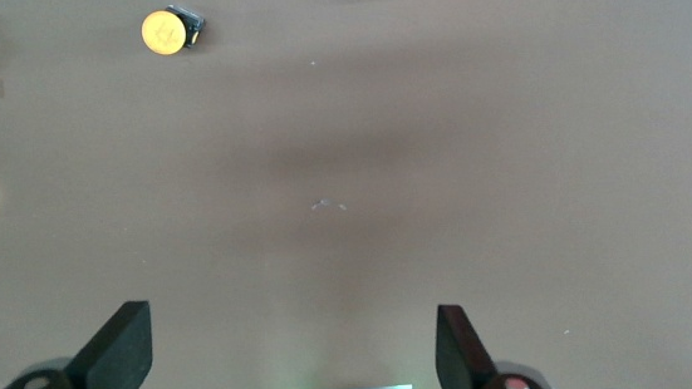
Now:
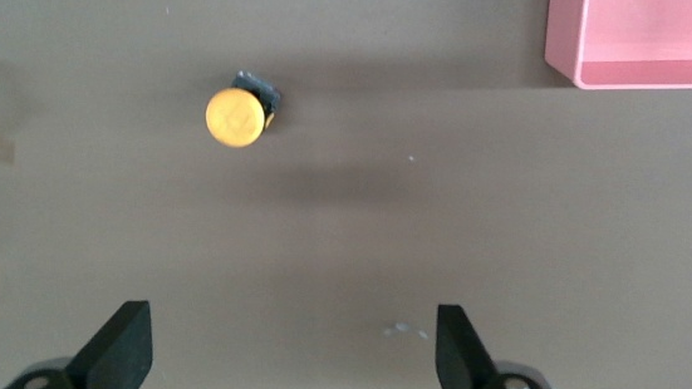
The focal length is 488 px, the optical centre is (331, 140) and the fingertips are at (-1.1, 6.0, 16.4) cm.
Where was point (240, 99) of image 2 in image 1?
[166, 18]
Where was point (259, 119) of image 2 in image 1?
[181, 31]
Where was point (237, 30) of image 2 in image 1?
out of view
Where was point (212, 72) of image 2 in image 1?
[150, 7]
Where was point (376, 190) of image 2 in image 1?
[289, 92]
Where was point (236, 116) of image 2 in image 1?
[164, 30]
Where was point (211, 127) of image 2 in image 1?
[147, 41]
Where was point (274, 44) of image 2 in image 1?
out of view
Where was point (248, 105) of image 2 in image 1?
[173, 21]
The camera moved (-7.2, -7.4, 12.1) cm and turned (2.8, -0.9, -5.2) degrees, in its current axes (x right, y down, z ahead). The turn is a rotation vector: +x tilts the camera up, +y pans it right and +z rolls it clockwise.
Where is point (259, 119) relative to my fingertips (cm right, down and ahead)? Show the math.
In image 1: (181, 31)
Lens distortion: small
Corrected for the turn = (181, 31) rotated by (-2.8, 0.9, 5.2) degrees = (200, 44)
Disparity in y = 44 - 119 = -75 px
Pixels from centre = 44 - 140 = -96 px
Depth = (focal length * move down - pixels from centre * move ahead) / disparity = (488 * (-7.4) - (-96) * 12.1) / (-75) = (-3611.2 - (-1161.6)) / (-75) = -2449.6 / (-75) = 32.7 cm
Right of the camera = (x - centre x) * depth / focal length = (259 - 331) * 32.7 / 488 = -4.8 cm
Down from the camera = (y - centre y) * depth / focal length = (119 - 140) * 32.7 / 488 = -1.4 cm
From the fingertips = (right, down, depth) - fingertips = (-4.8, -1.4, 32.7) - (-1.1, 6.0, 16.4) = (-3.7, -7.4, 16.3) cm
Would the fingertips close on that exact spot? no
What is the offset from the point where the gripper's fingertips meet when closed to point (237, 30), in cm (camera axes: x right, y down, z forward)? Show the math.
In image 1: out of view, so can't triangulate
Depth by eye ≈ 38.2 cm
Right of the camera = (x - centre x) * depth / focal length = (237 - 331) * 38.2 / 488 = -7.4 cm
Down from the camera = (y - centre y) * depth / focal length = (30 - 140) * 38.2 / 488 = -8.6 cm
From the fingertips = (right, down, depth) - fingertips = (-7.4, -8.6, 38.2) - (-1.1, 6.0, 16.4) = (-6.3, -14.6, 21.8) cm
Would the fingertips close on that exact spot? no
